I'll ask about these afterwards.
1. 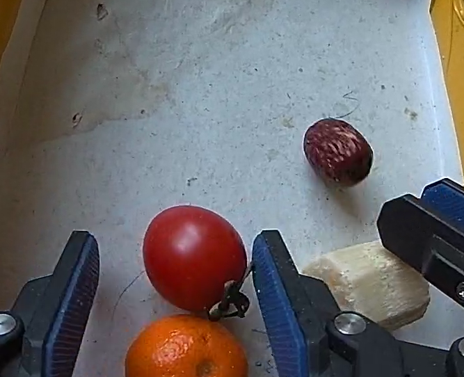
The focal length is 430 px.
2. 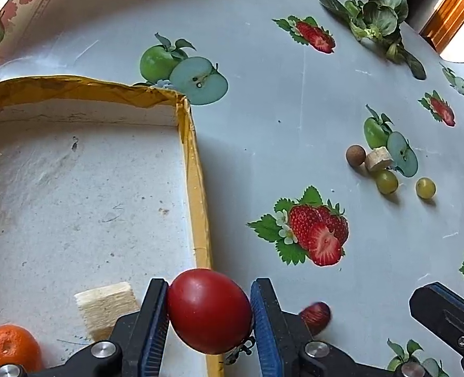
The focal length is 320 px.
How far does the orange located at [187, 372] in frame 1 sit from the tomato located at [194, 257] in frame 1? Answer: Close to 32 millimetres.
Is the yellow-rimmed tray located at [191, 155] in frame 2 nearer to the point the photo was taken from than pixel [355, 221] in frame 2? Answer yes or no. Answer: Yes.
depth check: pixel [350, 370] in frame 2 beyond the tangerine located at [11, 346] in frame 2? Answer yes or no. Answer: No.
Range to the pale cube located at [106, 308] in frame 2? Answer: The camera is 158 millimetres from the pale cube located at [106, 308] in frame 2.
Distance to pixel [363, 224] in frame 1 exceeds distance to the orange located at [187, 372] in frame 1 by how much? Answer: It's 60 millimetres farther away.
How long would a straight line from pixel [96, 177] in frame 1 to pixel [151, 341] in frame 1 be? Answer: My estimate is 59 millimetres.
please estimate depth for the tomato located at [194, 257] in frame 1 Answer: 117 millimetres or so.
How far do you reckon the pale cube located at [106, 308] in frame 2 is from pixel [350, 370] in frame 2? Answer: Roughly 136 millimetres in a straight line.
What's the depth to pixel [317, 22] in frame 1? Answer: 181 millimetres or so.
